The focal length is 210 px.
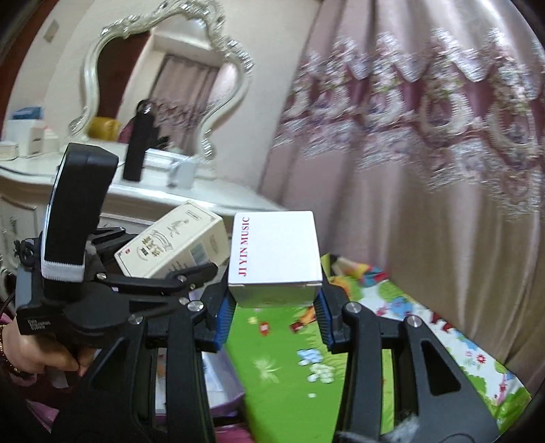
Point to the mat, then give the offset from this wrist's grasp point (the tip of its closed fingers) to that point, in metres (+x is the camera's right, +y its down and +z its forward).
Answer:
(290, 375), offset (0.027, 0.258, 0.168)

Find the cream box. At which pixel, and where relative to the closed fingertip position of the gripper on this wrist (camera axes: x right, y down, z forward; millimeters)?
(173, 245), offset (-80, -11, 20)

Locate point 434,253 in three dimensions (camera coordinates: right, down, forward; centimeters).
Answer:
(50.8, 12.8, 51.7)

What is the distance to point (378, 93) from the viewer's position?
612 millimetres

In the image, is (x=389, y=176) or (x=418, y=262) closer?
(x=418, y=262)

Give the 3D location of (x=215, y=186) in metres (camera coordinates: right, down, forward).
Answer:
(-0.233, -0.104, 0.806)

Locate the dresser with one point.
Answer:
[133, 196]

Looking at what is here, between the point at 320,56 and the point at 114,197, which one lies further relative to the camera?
the point at 320,56

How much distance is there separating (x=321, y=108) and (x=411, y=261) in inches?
26.99

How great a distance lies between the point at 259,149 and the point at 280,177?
0.205 m

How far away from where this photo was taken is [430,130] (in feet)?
1.668

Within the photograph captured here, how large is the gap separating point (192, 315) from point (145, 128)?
1.839 feet

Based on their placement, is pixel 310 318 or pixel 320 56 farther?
pixel 320 56

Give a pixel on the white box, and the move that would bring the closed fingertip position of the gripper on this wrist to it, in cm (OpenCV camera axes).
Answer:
[274, 250], offset (-0.1, -2.0, -3.8)

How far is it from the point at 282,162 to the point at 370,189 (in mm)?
465

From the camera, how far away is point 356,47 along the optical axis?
2.246 ft

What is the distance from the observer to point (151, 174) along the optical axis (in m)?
0.641

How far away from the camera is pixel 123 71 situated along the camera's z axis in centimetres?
168.1

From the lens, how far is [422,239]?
22.16 inches

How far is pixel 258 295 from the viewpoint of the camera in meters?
0.091

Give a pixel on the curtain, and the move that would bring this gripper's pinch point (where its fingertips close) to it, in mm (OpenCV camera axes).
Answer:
(425, 153), offset (501, -234, 416)

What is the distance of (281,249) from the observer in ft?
0.299
